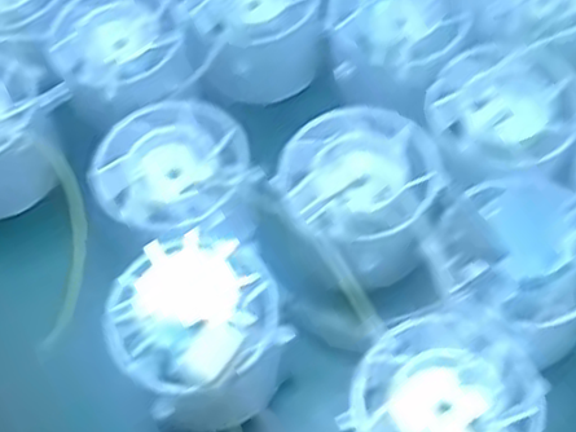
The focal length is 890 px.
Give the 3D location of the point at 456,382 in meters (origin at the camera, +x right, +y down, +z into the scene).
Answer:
(0.046, 0.046, 0.249)

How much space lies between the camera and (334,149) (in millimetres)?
284

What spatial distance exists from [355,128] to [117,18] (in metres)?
0.101

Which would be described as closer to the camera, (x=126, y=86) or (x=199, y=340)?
(x=199, y=340)

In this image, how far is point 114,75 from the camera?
30.7 cm

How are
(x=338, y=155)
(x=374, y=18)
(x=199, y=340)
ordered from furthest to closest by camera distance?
1. (x=374, y=18)
2. (x=338, y=155)
3. (x=199, y=340)

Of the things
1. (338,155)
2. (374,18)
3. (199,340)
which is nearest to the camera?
(199,340)

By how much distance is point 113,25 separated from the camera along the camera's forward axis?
322 millimetres

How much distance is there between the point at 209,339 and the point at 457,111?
0.376 feet

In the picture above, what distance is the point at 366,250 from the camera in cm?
27.2

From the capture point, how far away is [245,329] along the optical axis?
24.8 centimetres

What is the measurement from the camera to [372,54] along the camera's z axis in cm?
30.3

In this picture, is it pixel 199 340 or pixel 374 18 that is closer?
pixel 199 340

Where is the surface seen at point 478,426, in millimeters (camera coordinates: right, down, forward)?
(51, 56, 242)

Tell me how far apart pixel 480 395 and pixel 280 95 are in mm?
138

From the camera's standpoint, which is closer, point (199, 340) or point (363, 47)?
point (199, 340)

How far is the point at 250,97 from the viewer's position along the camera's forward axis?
0.327 metres

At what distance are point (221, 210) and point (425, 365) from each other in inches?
3.09

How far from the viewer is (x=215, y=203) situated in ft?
0.912

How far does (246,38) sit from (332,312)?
3.95 inches

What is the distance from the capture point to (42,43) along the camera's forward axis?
311 mm

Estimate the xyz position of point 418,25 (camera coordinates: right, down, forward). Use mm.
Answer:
(46, -67, 309)
